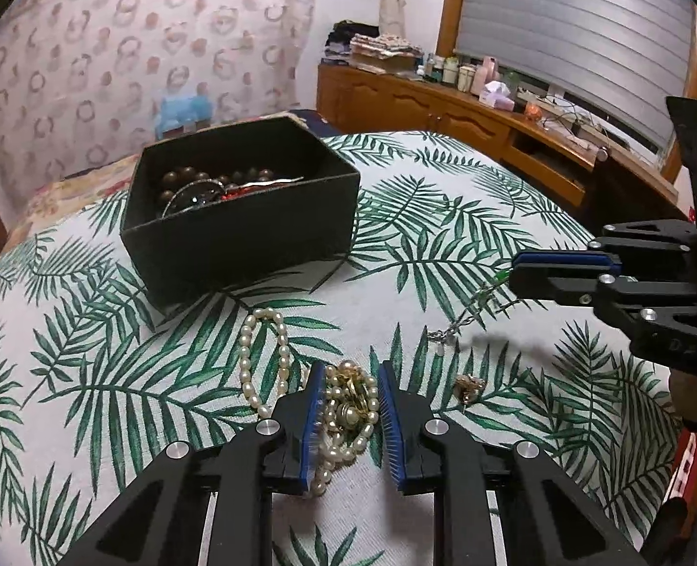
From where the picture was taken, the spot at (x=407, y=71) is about 1408 mm away.
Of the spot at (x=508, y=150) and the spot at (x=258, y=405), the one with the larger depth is the spot at (x=508, y=150).
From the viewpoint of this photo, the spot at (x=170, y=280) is 139 mm away.
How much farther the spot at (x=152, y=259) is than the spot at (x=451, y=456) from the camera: 63 mm.
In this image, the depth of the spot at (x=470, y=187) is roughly 288 mm.
